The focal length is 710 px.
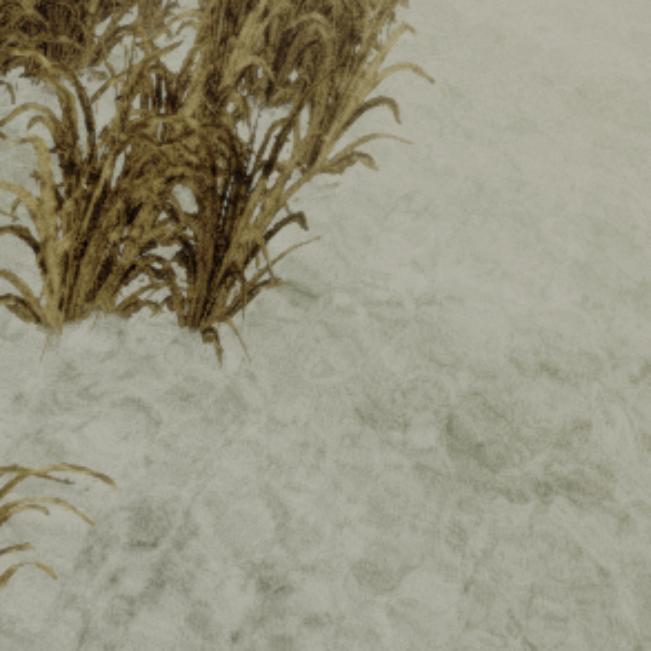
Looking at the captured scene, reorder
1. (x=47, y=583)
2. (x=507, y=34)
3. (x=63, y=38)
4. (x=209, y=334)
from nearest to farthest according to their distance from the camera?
(x=47, y=583), (x=209, y=334), (x=63, y=38), (x=507, y=34)

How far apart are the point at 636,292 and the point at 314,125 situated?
314 centimetres

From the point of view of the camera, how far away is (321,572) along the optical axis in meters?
3.54

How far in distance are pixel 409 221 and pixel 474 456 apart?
80.8 inches

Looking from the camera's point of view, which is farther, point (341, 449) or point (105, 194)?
point (341, 449)

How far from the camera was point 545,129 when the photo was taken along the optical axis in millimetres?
7418

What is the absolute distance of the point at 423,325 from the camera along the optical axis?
16.0 ft

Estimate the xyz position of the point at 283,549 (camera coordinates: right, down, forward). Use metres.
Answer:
(-0.21, 1.06, 3.54)

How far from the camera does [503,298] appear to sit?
5.36m

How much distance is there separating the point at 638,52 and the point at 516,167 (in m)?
4.94

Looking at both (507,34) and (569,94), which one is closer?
(569,94)

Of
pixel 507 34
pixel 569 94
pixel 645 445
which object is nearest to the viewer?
pixel 645 445

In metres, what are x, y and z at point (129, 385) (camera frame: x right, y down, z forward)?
(-1.05, 0.30, 3.81)

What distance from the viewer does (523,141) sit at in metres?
7.09

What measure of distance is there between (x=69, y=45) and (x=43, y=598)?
3.41 m

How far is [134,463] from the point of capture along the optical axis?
3553 millimetres

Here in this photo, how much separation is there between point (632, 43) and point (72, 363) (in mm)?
9714

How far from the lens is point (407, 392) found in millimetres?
4452

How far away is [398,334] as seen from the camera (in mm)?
4744

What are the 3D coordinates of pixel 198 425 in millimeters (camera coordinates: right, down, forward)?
(-674, 506, 3803)

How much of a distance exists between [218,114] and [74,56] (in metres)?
1.33

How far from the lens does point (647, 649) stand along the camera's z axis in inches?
154

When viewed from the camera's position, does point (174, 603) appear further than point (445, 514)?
No
